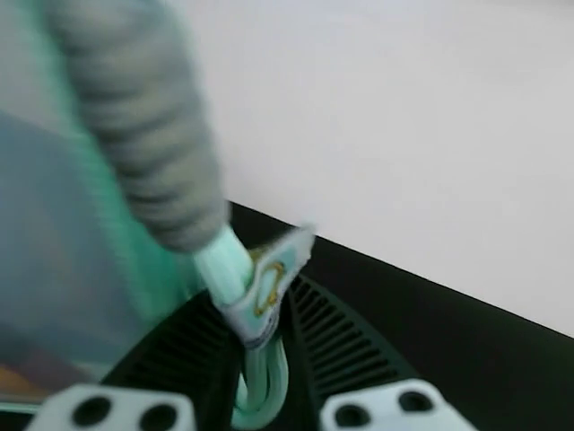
Prompt: At what distance from the camera does the spot at pixel (x=272, y=58) appear, in cm? Digits only.
Response: 27.4

Prompt: Find the real distance, not the image one, between the spot at pixel (x=545, y=268) and the spot at pixel (x=414, y=273). Report lengths in cm. Digits only.
Response: 8.4

Prompt: Which lies at a shorter distance from the camera: the spot at pixel (x=485, y=229) or the spot at pixel (x=465, y=66)?
Response: spot at pixel (x=465, y=66)

Prompt: Camera distance of the spot at pixel (x=414, y=273), in cm? Digits only.
Response: 30.6

